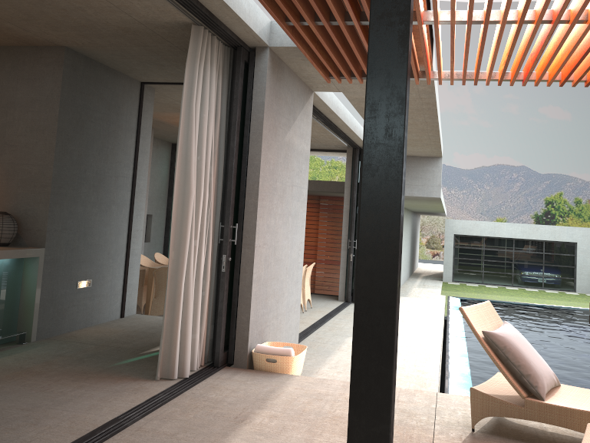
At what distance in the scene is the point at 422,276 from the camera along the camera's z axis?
3325 centimetres

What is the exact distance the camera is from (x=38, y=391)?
501 centimetres

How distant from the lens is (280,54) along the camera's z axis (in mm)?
6567

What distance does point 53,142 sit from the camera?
22.1 feet

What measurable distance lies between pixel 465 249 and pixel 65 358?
2640cm

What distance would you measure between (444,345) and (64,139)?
12538 millimetres

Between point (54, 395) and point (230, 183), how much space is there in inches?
89.8

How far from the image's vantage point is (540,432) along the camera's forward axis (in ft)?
16.3

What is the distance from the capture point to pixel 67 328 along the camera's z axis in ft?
24.0

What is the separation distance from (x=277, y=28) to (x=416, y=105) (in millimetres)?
3249

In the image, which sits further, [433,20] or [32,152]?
[32,152]

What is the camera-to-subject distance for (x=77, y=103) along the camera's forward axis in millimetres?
7059

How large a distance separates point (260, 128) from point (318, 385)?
7.61ft

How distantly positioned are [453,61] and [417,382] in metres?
3.64

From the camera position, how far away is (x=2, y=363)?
5761 millimetres

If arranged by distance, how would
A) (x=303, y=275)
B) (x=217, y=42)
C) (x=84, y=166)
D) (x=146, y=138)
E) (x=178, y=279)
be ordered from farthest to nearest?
1. (x=303, y=275)
2. (x=146, y=138)
3. (x=84, y=166)
4. (x=217, y=42)
5. (x=178, y=279)

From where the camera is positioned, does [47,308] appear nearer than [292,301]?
Yes

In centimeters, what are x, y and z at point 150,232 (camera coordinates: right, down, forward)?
(-326, 24, 1538)

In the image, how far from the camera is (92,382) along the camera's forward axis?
535 centimetres

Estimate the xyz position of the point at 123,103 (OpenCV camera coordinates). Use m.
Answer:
(-2.07, -1.42, 8.05)

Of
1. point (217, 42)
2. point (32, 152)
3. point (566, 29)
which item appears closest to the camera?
point (566, 29)

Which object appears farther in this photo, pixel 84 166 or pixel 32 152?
pixel 84 166

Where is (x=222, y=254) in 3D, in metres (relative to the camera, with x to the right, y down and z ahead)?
(-0.65, 0.29, 6.16)
